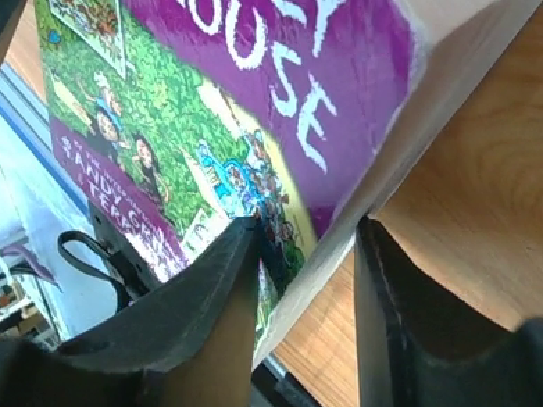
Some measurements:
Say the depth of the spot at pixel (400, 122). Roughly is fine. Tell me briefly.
About 91 millimetres.
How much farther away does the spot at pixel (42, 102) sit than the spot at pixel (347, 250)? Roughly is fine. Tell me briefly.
188 millimetres, approximately.
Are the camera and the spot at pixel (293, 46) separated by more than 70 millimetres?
Yes.
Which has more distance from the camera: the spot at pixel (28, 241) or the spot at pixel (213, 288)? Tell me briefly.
The spot at pixel (28, 241), I'd say.
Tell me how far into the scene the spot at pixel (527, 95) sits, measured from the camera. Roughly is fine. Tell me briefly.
Looks like 102 millimetres.
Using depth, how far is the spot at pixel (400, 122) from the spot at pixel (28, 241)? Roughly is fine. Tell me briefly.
Just about 591 millimetres.
